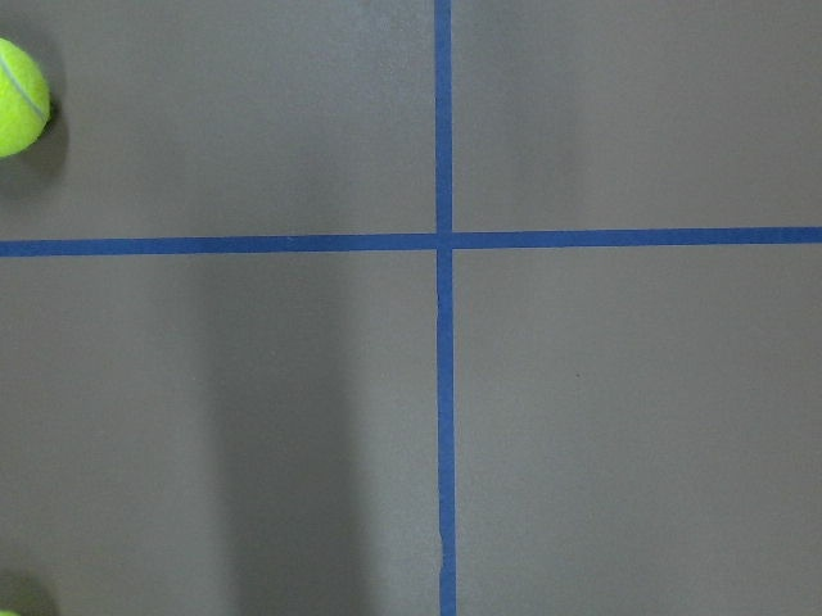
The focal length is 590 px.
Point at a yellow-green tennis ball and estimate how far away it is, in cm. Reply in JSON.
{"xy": [23, 89], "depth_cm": 32.0}
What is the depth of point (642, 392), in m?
0.36
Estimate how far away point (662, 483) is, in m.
0.37
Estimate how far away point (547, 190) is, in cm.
36.2
